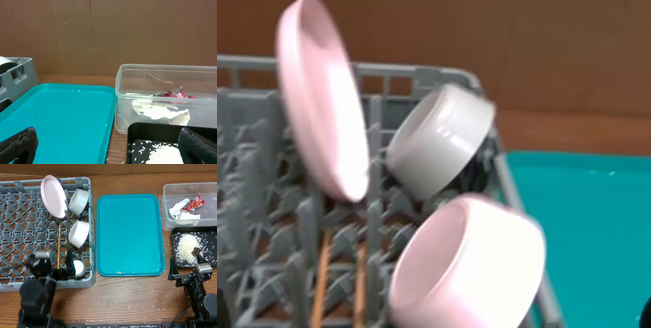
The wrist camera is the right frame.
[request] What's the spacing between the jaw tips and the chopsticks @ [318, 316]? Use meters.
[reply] 0.262
